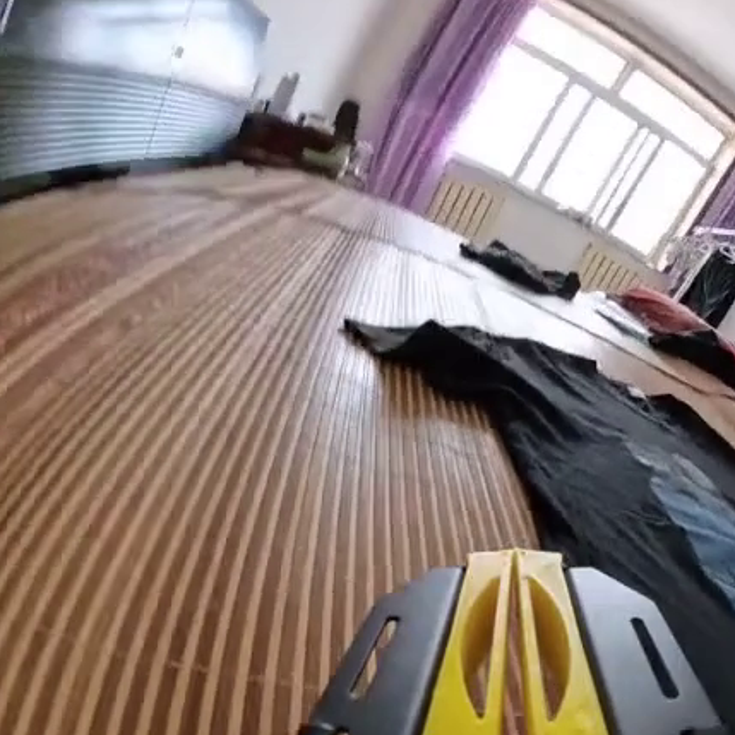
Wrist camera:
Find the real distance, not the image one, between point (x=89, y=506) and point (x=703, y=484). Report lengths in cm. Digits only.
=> 77.5
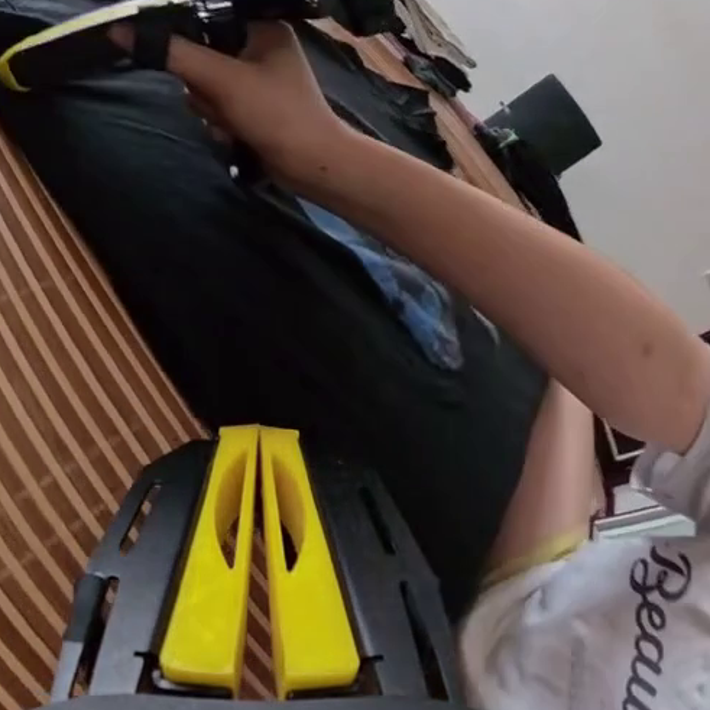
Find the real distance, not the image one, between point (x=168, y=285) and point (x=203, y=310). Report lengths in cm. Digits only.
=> 2.6
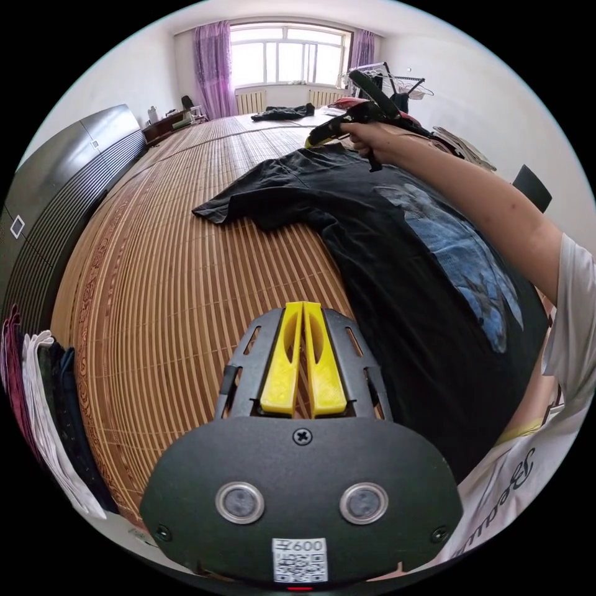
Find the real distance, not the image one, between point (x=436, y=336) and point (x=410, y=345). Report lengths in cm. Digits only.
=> 5.4
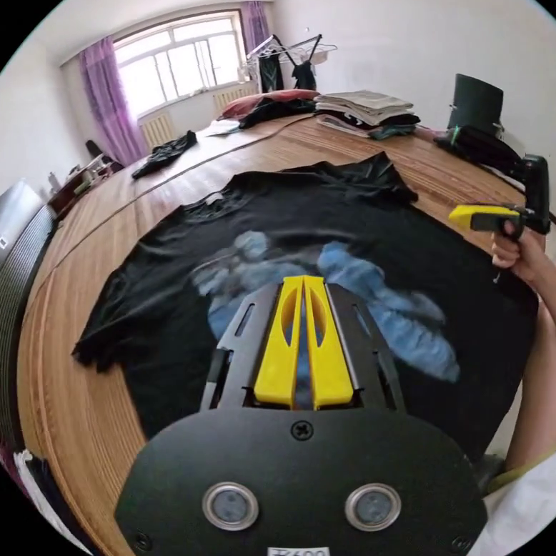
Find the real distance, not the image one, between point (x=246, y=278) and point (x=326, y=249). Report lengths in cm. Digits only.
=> 17.3
